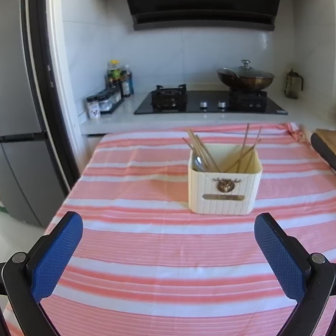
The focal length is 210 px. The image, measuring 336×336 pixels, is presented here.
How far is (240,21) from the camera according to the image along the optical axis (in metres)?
0.943

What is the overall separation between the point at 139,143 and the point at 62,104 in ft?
1.273

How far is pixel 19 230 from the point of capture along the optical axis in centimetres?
134.4

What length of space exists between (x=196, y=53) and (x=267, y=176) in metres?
0.985

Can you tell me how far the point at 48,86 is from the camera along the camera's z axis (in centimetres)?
72.0

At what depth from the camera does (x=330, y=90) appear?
0.757m

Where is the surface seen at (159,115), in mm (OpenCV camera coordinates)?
(-38, -235, 908)

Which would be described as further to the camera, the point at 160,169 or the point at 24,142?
the point at 24,142

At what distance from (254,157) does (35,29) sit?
0.936 metres

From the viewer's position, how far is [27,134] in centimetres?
89.4

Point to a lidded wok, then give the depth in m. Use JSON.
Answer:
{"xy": [245, 76], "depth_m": 0.857}

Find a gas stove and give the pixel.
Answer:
[209, 101]

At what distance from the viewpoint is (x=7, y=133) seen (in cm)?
90.4

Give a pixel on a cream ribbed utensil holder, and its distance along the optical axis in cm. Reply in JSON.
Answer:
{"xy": [224, 190], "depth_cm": 43.3}

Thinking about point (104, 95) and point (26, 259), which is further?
point (104, 95)

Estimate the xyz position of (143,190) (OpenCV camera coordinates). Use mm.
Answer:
(-70, 62, 575)

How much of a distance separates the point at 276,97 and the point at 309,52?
385 mm

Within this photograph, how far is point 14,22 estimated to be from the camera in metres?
0.559

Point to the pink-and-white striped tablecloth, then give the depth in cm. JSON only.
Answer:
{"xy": [169, 254], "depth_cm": 39.9}

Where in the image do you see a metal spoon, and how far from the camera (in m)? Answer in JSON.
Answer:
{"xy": [198, 163], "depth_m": 0.502}

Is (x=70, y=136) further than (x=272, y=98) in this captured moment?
No

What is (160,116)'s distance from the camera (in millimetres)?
899

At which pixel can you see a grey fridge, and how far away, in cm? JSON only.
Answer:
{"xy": [3, 84], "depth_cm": 74.1}
